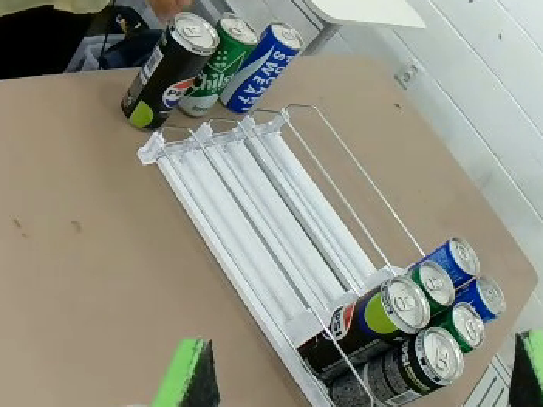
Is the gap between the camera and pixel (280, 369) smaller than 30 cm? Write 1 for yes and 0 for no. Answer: 0
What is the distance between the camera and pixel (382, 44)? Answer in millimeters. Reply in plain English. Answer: Measured from the camera, pixel (382, 44) is 2090 mm away.
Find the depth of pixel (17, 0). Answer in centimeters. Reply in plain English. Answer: Seen from the camera, pixel (17, 0) lies at a depth of 75.2 cm.
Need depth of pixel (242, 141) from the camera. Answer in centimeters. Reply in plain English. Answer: From where the picture was taken, pixel (242, 141) is about 71.2 cm away.
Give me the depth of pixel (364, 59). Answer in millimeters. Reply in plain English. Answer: Pixel (364, 59) appears at a camera distance of 1098 mm.
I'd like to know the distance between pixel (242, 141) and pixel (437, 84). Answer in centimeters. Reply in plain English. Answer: Measured point to point, pixel (242, 141) and pixel (437, 84) are 148.6 cm apart.
